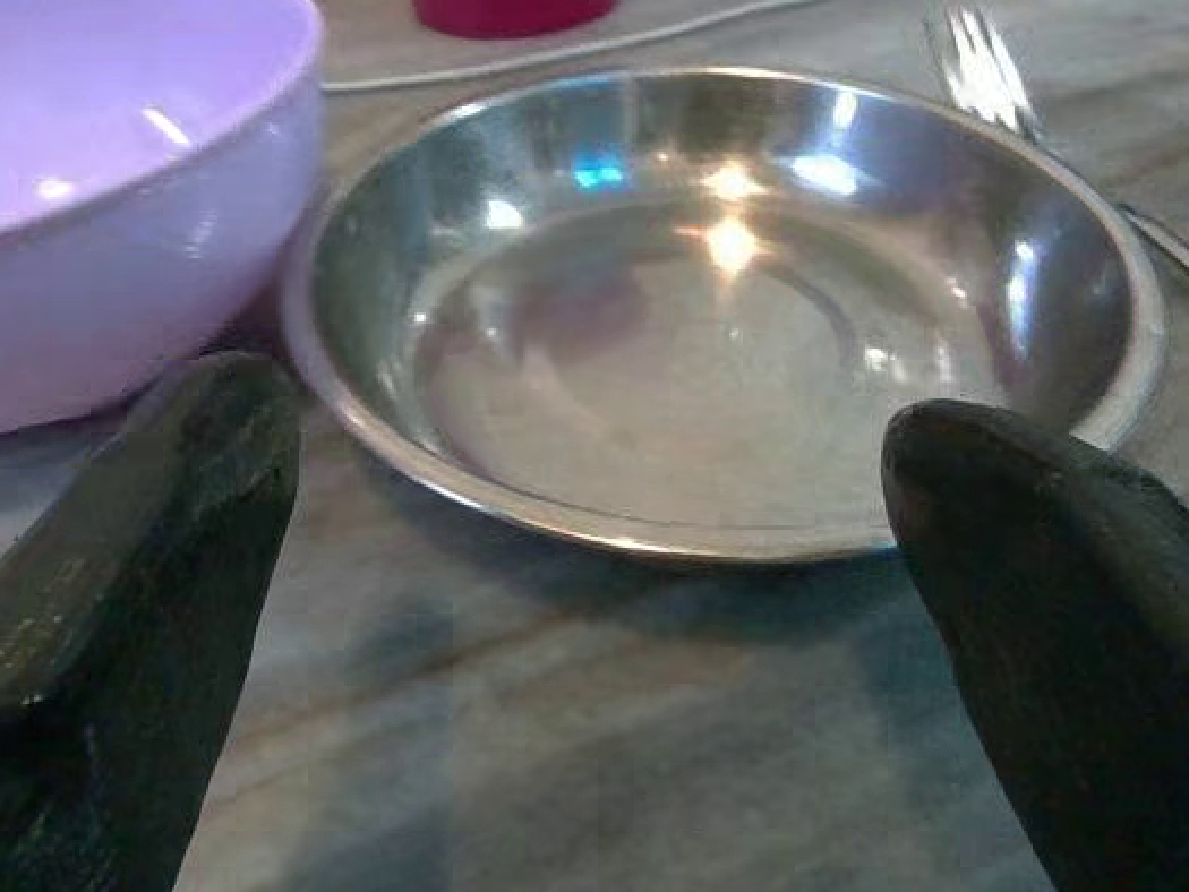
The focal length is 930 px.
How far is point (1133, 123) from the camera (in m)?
0.263
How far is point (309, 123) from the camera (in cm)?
17.6
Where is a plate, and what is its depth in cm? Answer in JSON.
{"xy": [732, 315], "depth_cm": 20.3}
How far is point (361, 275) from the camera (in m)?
0.192
